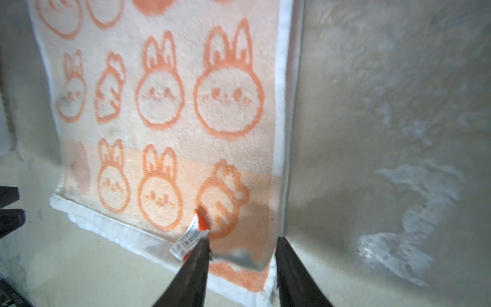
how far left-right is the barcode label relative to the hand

Maybe 4.7 cm left.

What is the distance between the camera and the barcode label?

Looks like 14.1 cm.

